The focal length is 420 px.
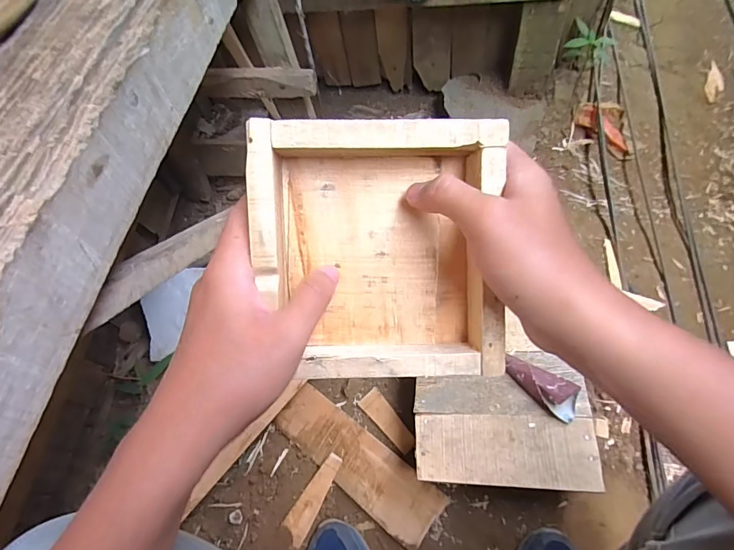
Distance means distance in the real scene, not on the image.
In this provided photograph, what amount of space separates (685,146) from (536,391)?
793 millimetres

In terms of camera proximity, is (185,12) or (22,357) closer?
(22,357)

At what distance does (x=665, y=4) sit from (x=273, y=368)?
1.537m

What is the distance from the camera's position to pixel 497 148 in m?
0.236

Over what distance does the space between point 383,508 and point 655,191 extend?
867 millimetres

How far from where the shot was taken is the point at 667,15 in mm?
1157

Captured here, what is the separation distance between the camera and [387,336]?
276 mm

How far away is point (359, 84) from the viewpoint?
117.2 centimetres

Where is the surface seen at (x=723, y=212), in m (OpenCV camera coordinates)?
(0.766, -0.135, 0.892)

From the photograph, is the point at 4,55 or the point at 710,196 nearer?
the point at 4,55

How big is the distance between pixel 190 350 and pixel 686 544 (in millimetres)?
312

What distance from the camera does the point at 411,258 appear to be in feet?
0.884

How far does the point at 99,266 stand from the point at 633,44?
4.515ft

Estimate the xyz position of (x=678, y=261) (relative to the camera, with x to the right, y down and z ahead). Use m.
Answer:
(0.602, -0.027, 0.802)

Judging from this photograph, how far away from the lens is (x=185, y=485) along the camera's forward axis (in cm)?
19.5

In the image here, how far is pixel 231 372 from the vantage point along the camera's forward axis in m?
0.203

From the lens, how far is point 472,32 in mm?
985

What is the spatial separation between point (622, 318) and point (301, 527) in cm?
64.0

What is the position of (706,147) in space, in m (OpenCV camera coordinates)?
(0.797, -0.299, 0.974)

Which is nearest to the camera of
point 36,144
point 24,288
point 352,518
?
point 24,288

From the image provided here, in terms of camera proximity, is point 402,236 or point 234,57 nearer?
point 402,236

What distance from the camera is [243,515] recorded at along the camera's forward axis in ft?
2.211

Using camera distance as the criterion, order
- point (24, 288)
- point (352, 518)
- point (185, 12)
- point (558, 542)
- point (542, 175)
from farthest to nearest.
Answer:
1. point (352, 518)
2. point (558, 542)
3. point (185, 12)
4. point (24, 288)
5. point (542, 175)
